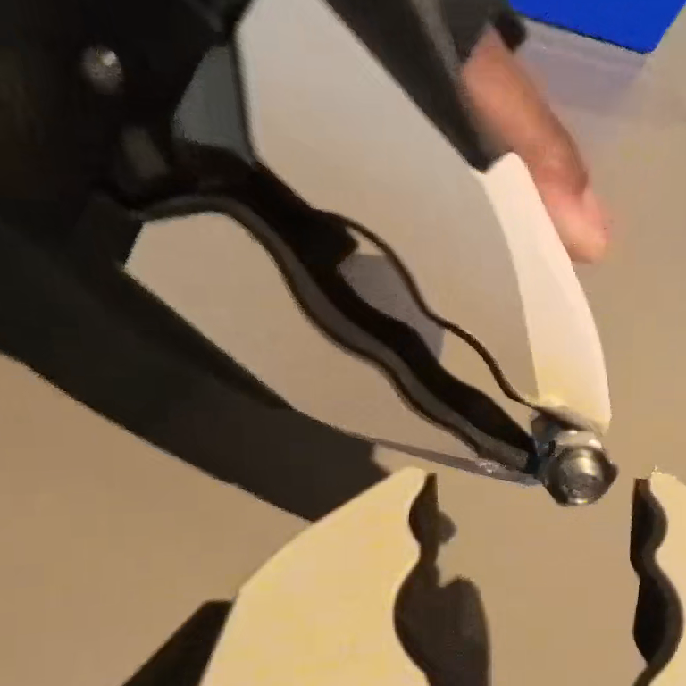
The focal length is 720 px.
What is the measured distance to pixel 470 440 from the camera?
14.4cm

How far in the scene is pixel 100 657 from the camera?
6.34 inches

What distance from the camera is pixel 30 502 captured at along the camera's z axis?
0.603 ft

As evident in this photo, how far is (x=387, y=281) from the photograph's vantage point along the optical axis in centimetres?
26.9

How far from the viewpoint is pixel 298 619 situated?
8.7cm
